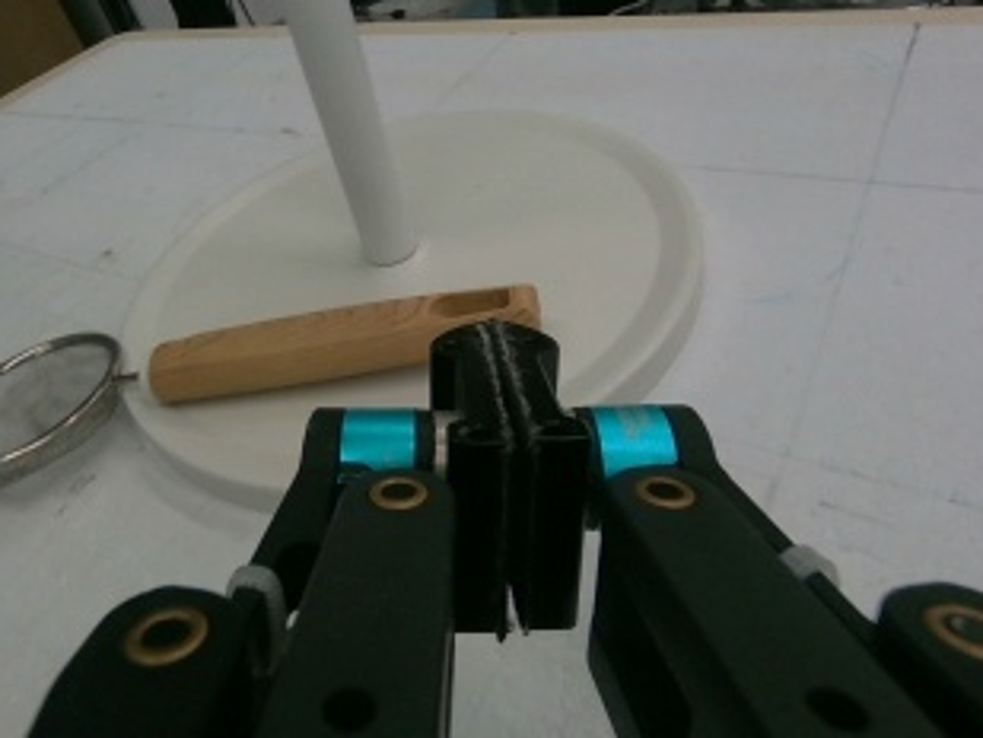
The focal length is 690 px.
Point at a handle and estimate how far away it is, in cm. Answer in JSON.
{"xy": [338, 345], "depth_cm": 19.3}
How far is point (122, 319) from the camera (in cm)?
28.1
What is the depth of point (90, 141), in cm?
44.2
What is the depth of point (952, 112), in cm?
24.8
